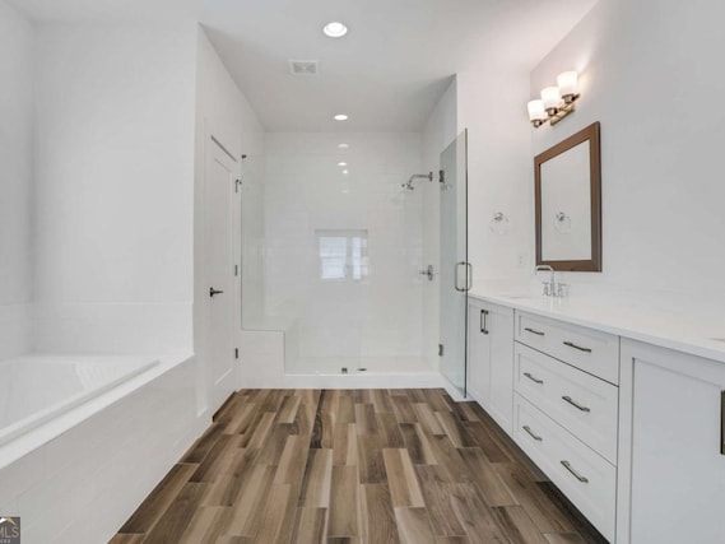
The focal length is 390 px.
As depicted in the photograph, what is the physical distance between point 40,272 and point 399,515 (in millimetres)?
2520

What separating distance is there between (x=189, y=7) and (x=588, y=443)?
3059mm

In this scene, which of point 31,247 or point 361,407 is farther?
point 361,407

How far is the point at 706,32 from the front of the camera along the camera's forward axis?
171 cm

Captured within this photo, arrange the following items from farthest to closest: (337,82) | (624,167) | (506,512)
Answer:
(337,82) > (624,167) > (506,512)

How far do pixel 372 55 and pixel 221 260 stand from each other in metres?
1.91

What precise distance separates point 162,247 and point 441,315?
2.41 meters

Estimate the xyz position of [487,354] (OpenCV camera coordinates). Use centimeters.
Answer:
(88, 59, 278)

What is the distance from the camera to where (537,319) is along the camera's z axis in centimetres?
210

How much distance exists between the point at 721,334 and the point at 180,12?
10.2 feet

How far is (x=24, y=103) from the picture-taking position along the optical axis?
7.51 ft

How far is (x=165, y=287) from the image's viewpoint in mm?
2380

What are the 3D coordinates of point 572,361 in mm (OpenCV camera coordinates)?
(937, 399, 1775)

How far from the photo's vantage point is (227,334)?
10.3 feet

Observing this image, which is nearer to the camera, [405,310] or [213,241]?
[213,241]

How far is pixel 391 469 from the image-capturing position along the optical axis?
2.12 m

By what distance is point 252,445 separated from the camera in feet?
7.85

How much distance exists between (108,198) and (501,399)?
2.81 m

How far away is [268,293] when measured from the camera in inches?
171

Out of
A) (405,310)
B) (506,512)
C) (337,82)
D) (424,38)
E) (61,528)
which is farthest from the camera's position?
(405,310)

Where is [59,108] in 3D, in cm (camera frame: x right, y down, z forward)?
(-190, -102, 235)

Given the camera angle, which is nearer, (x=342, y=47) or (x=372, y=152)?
(x=342, y=47)

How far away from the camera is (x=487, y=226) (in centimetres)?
319
